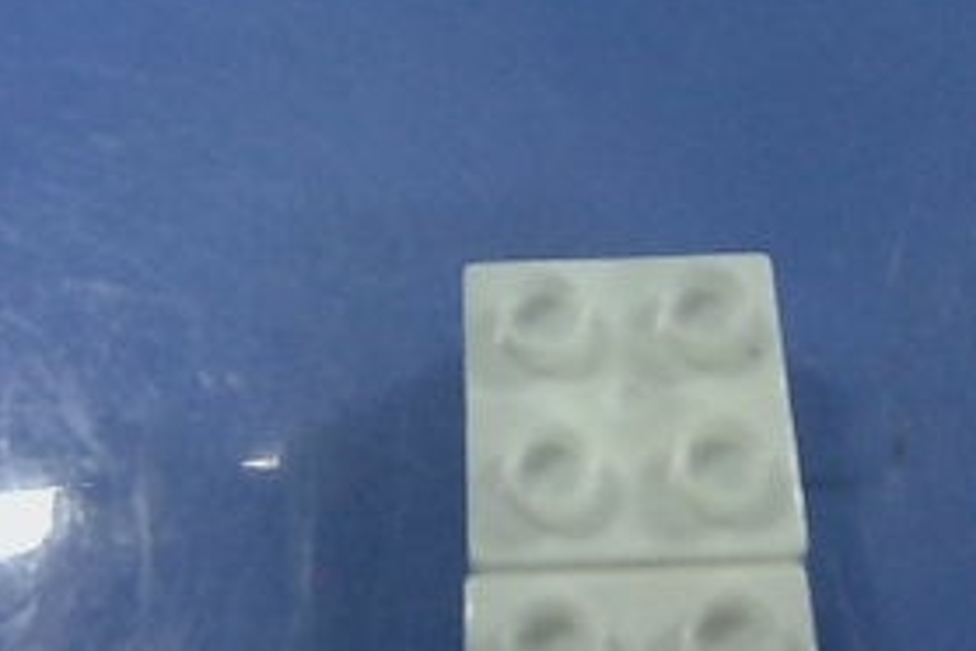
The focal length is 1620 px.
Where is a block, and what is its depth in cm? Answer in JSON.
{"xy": [631, 439], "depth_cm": 15.8}
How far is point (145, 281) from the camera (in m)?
0.190
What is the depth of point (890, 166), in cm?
19.9
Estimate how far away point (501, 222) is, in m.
0.194
